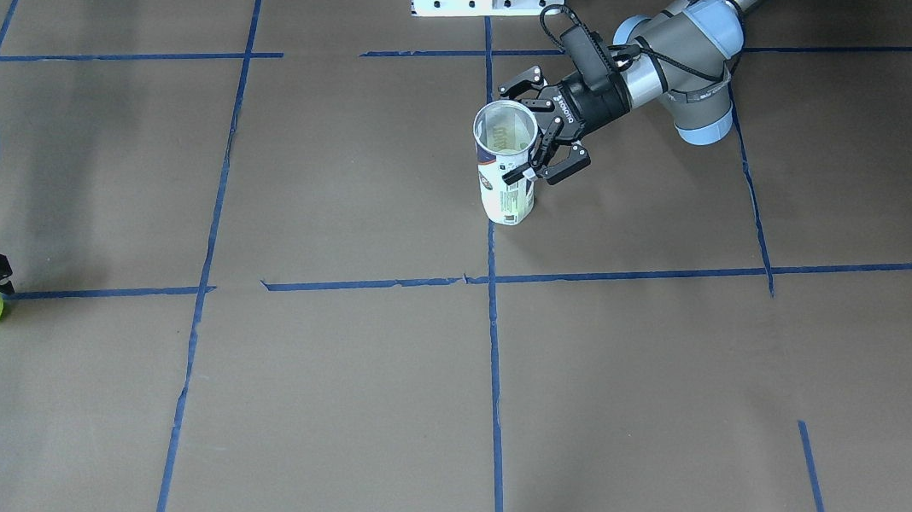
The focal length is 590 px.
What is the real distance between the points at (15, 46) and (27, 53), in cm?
2.8
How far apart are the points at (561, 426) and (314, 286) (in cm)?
38.6
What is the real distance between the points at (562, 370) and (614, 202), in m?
0.262
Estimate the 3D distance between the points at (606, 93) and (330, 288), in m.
0.461
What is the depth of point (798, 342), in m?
0.816
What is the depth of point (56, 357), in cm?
76.6
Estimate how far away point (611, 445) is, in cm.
75.2
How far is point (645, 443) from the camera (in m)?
0.755
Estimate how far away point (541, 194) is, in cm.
88.9
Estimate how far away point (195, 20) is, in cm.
99.6
